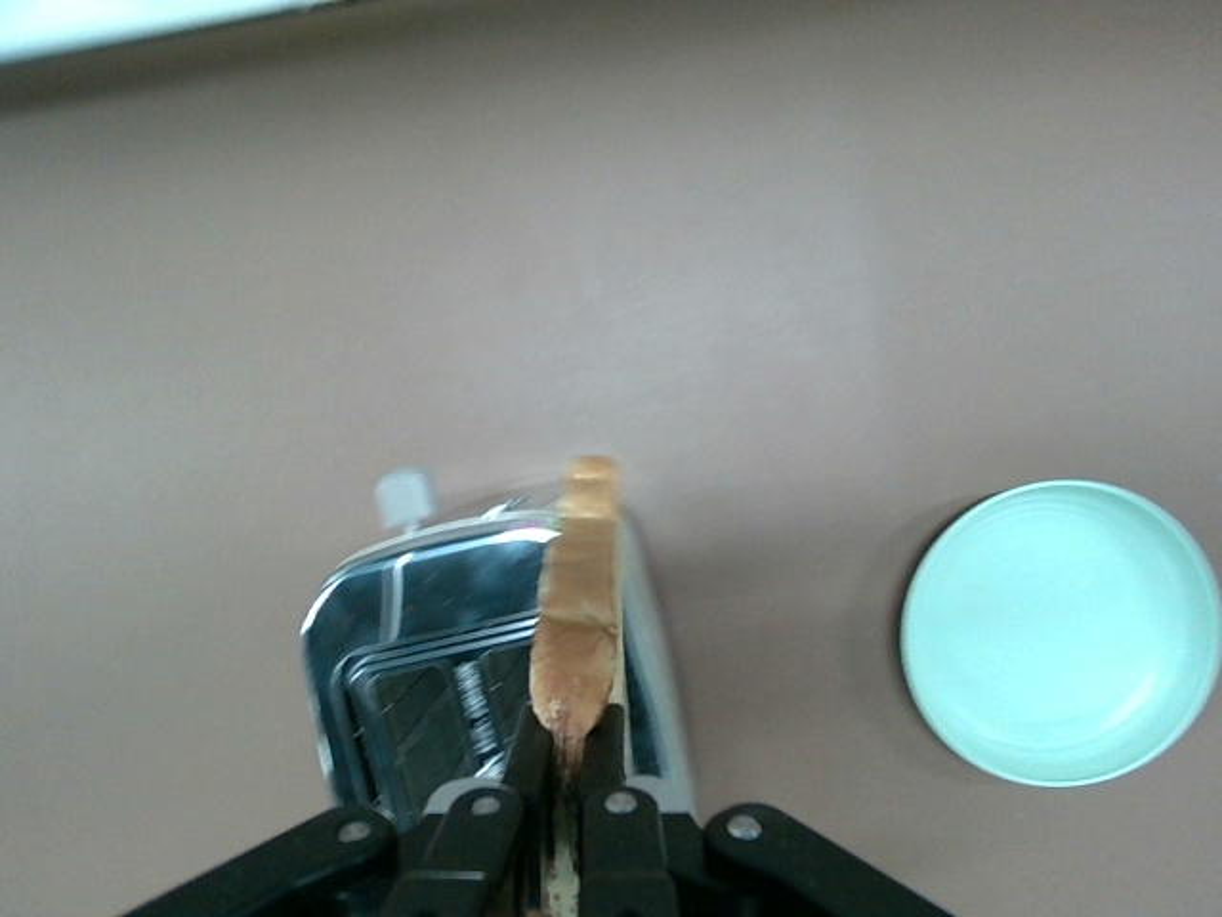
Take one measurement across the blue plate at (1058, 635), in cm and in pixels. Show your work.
Real span ≈ 19.8 cm
Opposite edges: (1061, 482), (1061, 786)
Apparent span = 786 - 482 = 304 px
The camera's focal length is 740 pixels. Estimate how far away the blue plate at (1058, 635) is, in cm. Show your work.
Distance = focal length × real span / apparent span = 740 × 19.8 / 304 = 48.2 cm
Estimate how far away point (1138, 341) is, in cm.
47.7
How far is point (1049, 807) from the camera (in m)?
0.496
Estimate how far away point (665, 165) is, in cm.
48.6
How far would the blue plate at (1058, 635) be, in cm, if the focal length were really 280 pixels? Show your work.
Distance = focal length × real span / apparent span = 280 × 19.8 / 304 = 18.2 cm
